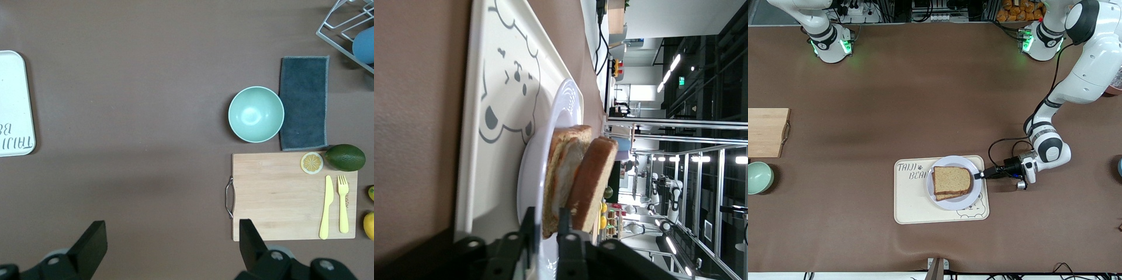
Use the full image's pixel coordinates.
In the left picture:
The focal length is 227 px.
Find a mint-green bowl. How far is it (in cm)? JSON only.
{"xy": [256, 114], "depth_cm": 57.4}
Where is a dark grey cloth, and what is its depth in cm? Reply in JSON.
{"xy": [303, 103], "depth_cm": 58.0}
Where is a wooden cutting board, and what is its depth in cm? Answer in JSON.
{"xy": [274, 195], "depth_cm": 59.2}
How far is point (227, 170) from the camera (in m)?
0.596
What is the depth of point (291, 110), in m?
0.581
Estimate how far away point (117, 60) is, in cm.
57.4
